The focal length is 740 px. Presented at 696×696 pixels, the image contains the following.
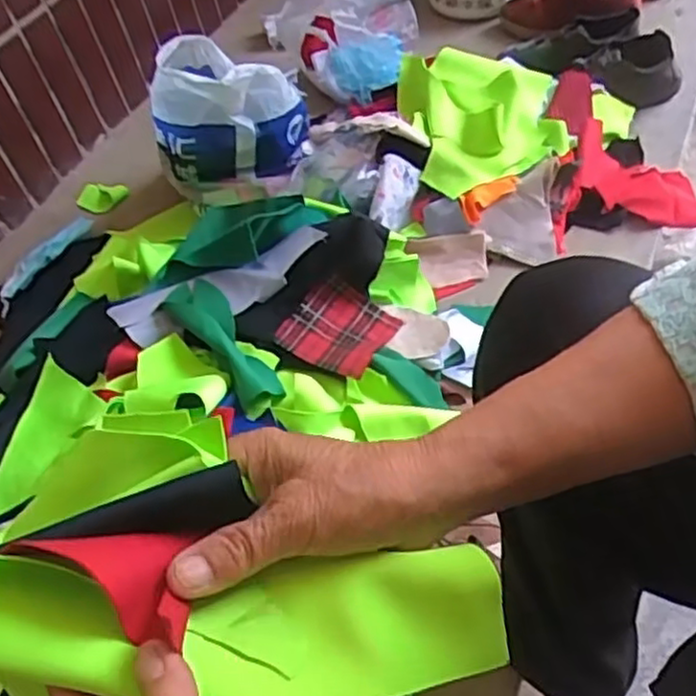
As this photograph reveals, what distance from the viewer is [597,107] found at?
1230mm

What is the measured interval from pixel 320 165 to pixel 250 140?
0.370 feet

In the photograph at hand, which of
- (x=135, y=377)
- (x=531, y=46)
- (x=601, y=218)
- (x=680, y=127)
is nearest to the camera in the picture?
(x=135, y=377)

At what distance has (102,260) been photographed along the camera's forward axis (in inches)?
43.02

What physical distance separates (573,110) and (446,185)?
0.976 feet

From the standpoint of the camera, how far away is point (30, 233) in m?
1.251

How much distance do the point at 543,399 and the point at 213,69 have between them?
969mm

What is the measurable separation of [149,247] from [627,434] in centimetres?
84.8

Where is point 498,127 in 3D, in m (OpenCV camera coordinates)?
(0.231, -0.337, 1.132)

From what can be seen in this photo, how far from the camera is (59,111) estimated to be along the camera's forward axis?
4.221ft

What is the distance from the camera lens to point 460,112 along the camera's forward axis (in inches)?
48.62

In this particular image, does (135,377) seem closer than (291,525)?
No

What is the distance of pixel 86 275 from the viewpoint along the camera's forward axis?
3.511 ft

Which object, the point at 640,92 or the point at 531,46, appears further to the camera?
the point at 531,46

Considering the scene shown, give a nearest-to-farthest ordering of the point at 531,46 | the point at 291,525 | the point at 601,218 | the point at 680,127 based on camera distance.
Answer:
the point at 291,525, the point at 601,218, the point at 680,127, the point at 531,46

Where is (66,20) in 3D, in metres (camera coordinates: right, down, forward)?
(-0.484, -0.564, 1.273)

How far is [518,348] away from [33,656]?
0.323 meters

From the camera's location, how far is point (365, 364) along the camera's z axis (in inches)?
34.56

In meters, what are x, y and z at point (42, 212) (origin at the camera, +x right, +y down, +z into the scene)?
(-0.528, -0.234, 1.278)

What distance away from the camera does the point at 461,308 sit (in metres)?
1.010

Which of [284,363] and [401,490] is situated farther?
[284,363]

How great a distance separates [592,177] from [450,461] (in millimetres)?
896

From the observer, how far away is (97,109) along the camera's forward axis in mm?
1359
